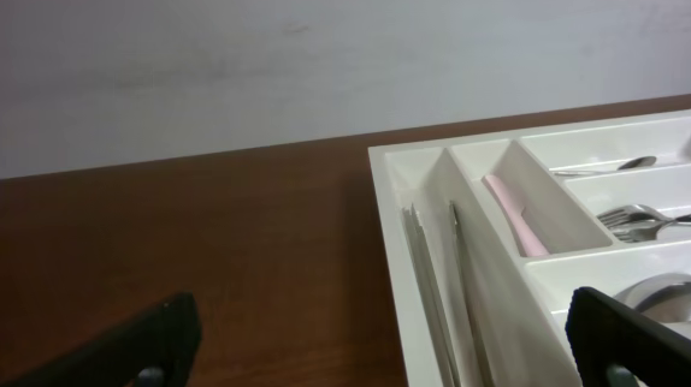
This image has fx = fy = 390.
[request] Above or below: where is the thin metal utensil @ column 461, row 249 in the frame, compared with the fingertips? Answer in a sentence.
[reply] The thin metal utensil @ column 461, row 249 appears above the fingertips in the frame.
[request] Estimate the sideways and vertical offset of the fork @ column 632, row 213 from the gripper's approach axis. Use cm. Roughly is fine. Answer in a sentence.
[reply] In the gripper's frame, pointing the fingers straight at the fork @ column 632, row 213 calls for a shift of 24 cm right and 13 cm down.
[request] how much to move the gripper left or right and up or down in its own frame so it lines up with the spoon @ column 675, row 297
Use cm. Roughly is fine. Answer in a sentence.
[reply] To line the gripper up with the spoon @ column 675, row 297 in its own frame, it should move 21 cm right and 13 cm down.
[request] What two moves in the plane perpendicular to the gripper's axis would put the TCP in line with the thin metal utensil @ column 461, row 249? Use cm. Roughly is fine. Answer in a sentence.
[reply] Move the gripper 7 cm right and 15 cm down.
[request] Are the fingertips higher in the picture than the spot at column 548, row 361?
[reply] Yes.
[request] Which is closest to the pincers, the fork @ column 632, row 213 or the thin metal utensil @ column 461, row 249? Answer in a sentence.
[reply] The thin metal utensil is nearest.
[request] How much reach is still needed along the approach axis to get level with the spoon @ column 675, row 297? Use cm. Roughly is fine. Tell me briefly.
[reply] 14 cm forward.
